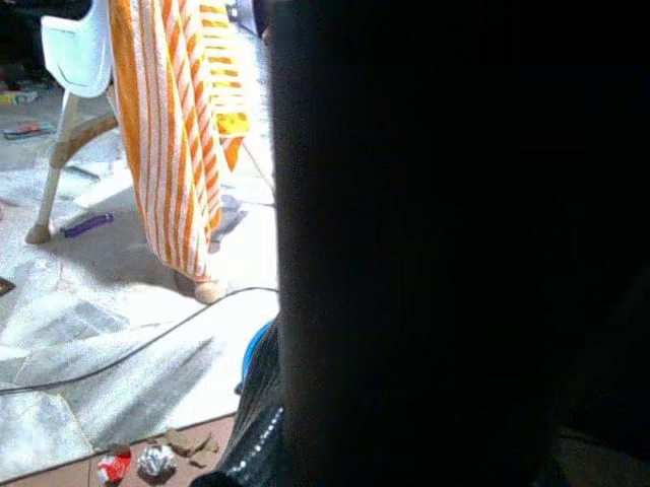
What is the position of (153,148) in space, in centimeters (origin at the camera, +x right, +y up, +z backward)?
(-41.4, 21.6, -98.6)

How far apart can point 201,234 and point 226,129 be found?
1.042ft

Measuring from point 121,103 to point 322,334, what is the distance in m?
1.062

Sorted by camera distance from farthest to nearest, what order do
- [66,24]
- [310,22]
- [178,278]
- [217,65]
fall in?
[178,278]
[217,65]
[66,24]
[310,22]

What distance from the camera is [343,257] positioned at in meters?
0.055

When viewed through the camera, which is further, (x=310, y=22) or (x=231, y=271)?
(x=231, y=271)

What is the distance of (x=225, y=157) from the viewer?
1228 mm

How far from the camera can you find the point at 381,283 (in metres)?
0.057

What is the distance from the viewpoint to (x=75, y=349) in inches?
39.40

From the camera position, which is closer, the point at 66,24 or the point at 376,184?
the point at 376,184

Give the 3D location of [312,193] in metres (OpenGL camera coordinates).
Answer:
(-0.002, 0.006, -0.053)

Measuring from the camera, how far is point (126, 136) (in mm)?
991

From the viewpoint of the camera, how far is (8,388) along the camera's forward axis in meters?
0.915

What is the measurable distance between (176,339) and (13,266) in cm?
60.5

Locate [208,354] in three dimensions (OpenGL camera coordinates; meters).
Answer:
(-0.289, -0.286, -1.008)

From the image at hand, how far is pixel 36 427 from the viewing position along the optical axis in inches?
33.56

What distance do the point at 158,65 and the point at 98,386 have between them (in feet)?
2.401

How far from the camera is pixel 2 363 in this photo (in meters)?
0.961

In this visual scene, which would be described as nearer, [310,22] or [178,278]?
[310,22]

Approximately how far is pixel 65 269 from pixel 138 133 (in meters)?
0.535

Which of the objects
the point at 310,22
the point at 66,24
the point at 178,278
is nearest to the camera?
the point at 310,22

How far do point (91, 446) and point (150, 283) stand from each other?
46.6cm

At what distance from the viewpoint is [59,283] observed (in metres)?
1.172
